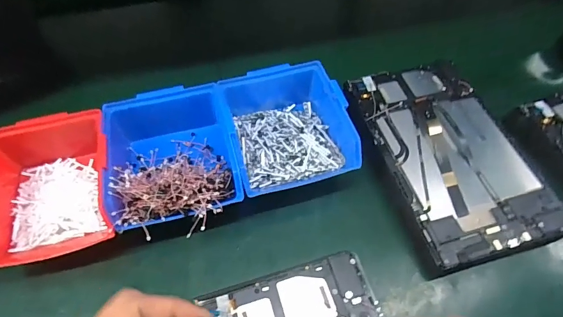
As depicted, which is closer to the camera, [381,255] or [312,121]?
[381,255]

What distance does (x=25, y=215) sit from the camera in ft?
1.21

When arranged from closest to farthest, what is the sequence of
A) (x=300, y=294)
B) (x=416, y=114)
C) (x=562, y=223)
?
(x=300, y=294) → (x=562, y=223) → (x=416, y=114)

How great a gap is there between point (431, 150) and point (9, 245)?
0.44 meters

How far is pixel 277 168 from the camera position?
398 mm

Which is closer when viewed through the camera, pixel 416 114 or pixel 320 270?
pixel 320 270

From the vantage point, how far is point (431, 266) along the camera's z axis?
0.34 metres

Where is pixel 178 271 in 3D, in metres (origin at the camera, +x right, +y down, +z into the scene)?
(-0.099, 0.109, 0.353)

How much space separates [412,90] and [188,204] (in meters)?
0.30

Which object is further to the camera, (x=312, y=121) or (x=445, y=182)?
(x=312, y=121)

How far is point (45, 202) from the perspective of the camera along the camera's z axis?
14.84 inches

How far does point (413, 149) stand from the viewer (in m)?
0.40

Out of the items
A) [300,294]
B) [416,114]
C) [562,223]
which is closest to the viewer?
[300,294]

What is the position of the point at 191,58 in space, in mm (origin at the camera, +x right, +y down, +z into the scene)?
(-184, -205, 753)

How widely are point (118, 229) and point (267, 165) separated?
15.9cm

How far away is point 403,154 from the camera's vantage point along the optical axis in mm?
395

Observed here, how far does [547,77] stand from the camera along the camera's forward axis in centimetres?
49.6

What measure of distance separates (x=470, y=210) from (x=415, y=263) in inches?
2.97

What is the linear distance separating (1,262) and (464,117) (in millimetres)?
488

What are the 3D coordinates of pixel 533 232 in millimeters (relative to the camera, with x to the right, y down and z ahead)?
(239, 70, 347)

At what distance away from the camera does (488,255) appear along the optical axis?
338 mm

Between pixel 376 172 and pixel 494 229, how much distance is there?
123 millimetres

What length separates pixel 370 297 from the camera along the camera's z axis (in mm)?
316
